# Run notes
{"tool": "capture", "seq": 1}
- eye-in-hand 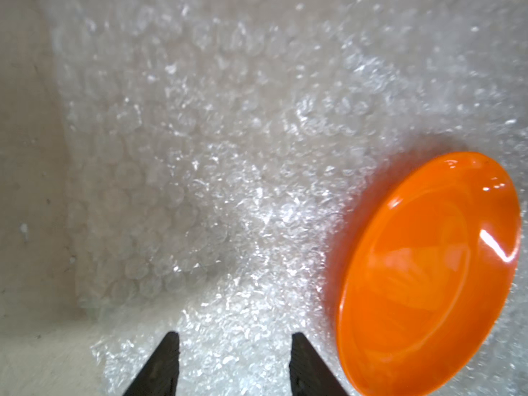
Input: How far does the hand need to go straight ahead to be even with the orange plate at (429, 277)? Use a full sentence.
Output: Along the tool axis, the orange plate at (429, 277) sits beyond the tool tip by 0.063 metres.
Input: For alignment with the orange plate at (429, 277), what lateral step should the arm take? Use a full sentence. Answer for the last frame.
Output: Relative to the jaws, the side-to-side position of the orange plate at (429, 277) is 0.131 metres to the right.
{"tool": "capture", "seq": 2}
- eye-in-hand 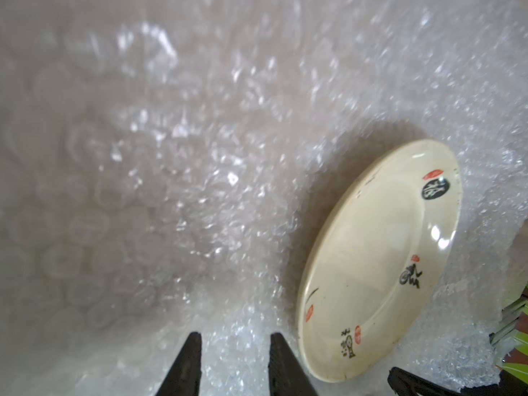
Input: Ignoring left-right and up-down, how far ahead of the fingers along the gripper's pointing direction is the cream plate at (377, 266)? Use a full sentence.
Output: The axial distance from the jaws to the cream plate at (377, 266) is 0.077 metres.
